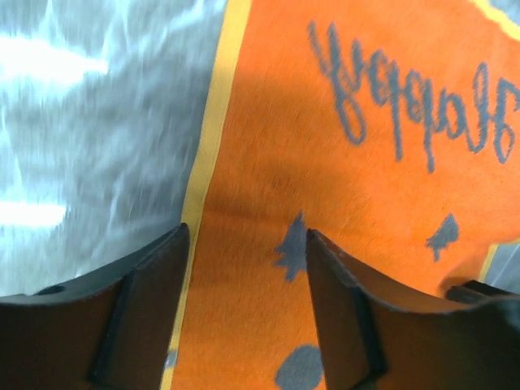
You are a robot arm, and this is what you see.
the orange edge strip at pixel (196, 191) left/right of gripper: left
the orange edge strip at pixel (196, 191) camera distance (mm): 151
